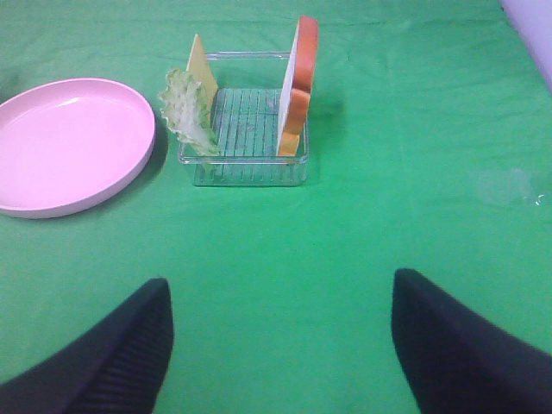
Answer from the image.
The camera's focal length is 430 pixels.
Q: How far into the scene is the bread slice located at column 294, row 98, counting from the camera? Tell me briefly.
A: Roughly 41.5 cm.
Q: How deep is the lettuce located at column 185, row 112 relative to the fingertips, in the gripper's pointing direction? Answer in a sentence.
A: I'd say 34.0 cm.
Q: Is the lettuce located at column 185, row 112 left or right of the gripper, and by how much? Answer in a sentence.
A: It's 8.6 cm left.
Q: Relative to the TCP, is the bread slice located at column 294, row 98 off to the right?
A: Yes
